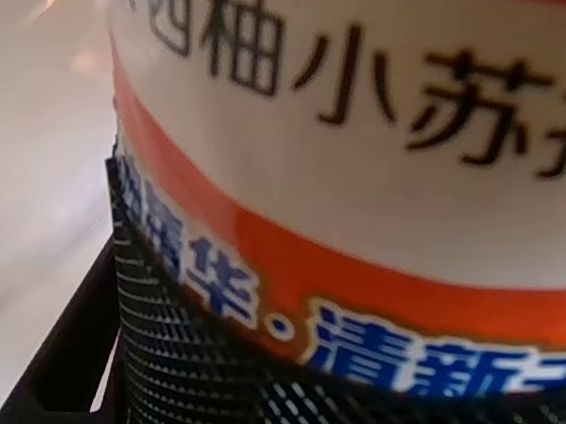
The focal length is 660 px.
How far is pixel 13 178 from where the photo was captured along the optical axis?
16.37 inches

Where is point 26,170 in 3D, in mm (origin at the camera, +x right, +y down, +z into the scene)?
(-166, -27, 420)

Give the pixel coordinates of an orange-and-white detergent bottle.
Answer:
(454, 183)

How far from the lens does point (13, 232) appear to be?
1.401ft

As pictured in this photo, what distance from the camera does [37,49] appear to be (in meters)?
0.410

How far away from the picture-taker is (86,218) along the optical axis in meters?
0.457

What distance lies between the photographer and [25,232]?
0.433 m

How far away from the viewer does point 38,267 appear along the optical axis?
44.6cm

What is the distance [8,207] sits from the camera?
1.376 feet

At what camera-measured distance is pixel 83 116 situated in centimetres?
43.1

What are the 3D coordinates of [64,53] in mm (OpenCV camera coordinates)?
(-140, -102, 417)
